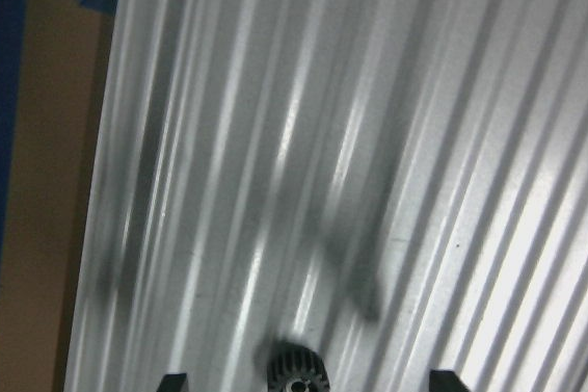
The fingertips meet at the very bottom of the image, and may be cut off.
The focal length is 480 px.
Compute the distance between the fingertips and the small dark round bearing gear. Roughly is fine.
0.01 m
